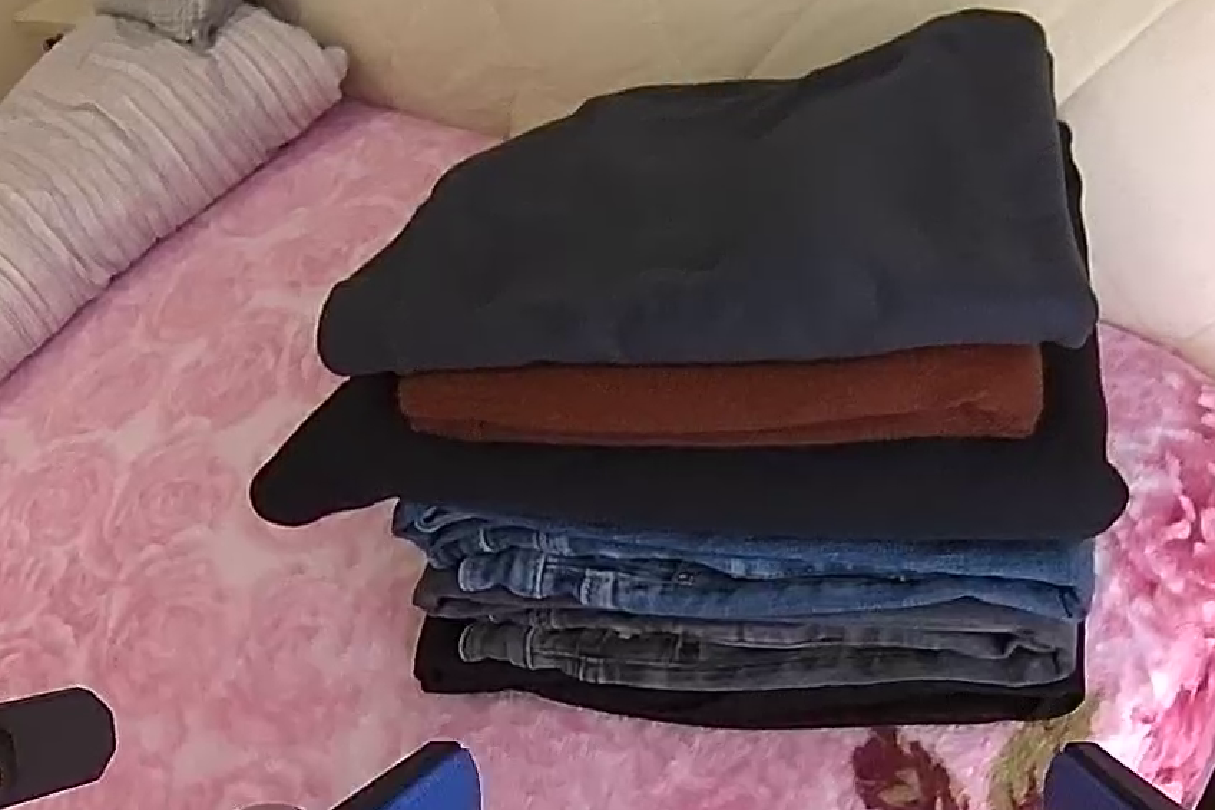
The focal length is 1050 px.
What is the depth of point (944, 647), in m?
0.400
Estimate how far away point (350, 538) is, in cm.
60.8
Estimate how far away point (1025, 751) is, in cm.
40.9
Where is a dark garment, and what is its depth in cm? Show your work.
Position in the image: (917, 390)
Edges: (405, 414), (1042, 390)
Apparent span = sqrt((1042 - 405)**2 + (414 - 390)**2) = 637 px
Physical span ~ 22.8 cm
Depth = focal length * physical span / apparent span = 1050 * 22.8 / 637 = 37.6 cm
